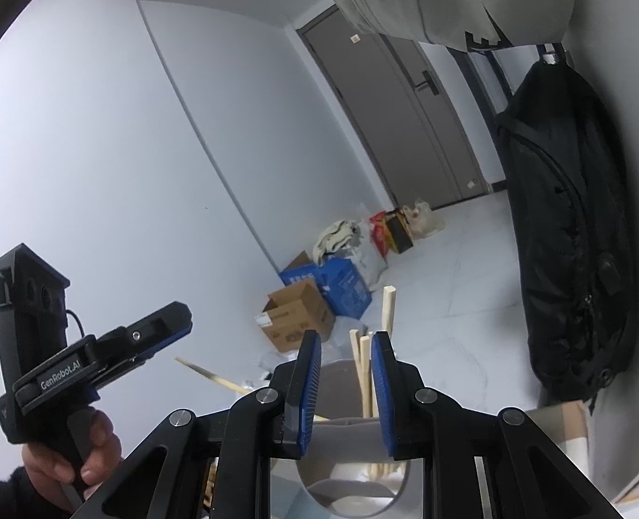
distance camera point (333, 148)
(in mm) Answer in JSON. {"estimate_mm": 2124}
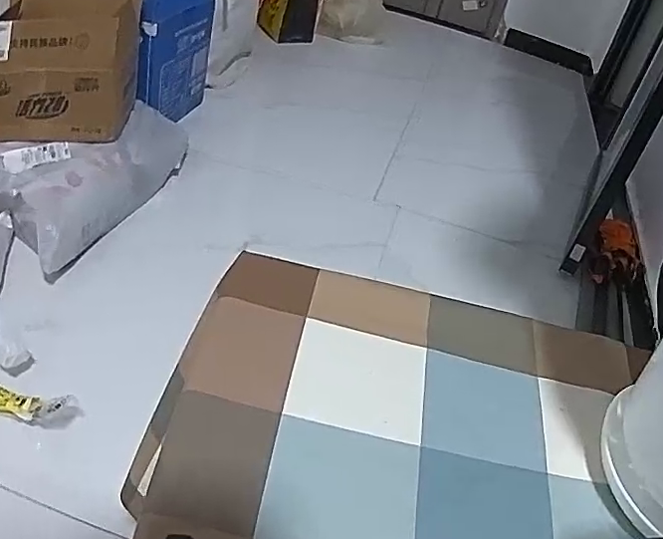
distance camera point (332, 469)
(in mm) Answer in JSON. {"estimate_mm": 243}
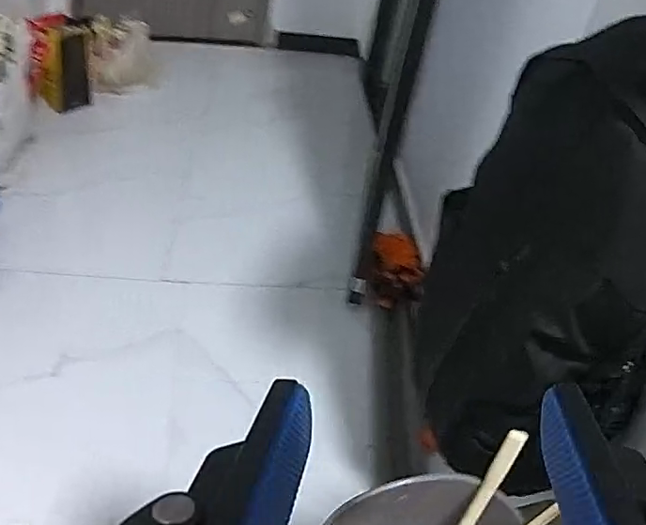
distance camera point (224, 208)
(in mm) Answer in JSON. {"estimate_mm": 1355}
